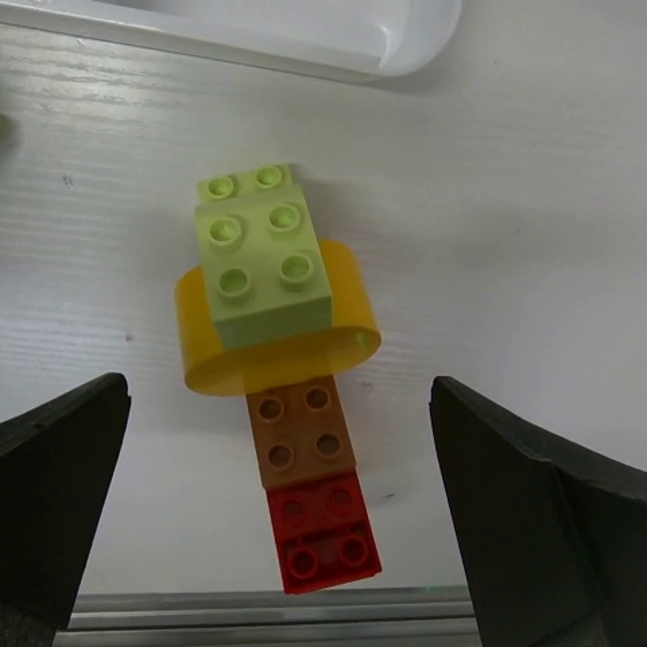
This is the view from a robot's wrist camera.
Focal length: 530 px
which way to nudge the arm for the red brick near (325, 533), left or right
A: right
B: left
A
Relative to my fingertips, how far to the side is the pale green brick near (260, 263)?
Left by 0.4 cm.
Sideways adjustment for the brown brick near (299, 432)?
Right by 0.7 cm.
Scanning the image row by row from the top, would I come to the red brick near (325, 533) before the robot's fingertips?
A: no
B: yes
A
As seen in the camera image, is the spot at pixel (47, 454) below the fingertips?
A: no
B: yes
B
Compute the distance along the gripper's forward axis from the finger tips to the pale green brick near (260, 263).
1.9 cm.
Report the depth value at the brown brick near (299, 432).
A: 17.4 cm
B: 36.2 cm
A
